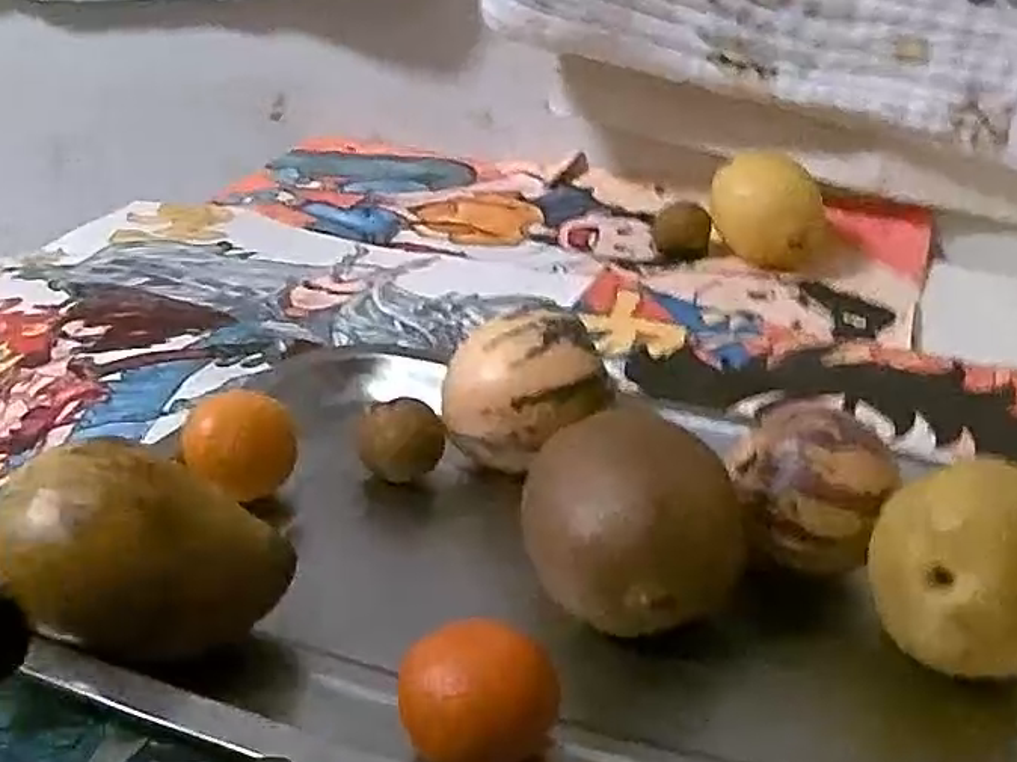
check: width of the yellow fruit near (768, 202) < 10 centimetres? Yes.
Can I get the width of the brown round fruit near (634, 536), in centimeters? 5.2 centimetres.
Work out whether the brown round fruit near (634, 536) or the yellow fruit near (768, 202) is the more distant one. The yellow fruit.
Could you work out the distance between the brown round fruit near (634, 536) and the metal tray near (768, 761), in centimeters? 6.1 centimetres.
